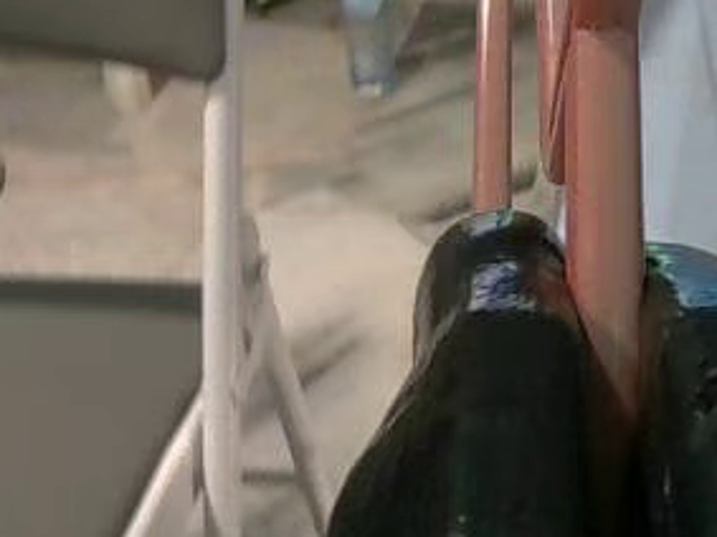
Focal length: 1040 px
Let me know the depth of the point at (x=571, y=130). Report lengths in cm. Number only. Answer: 8.4
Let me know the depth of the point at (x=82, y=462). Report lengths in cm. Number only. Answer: 59.2
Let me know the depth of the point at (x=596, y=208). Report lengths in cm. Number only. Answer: 8.1
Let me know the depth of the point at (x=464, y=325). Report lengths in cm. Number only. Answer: 7.3
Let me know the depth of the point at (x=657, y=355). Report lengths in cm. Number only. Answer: 7.1
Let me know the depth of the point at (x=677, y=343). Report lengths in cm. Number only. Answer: 7.0
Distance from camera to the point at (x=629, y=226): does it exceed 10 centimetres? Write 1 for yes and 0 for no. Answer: 0
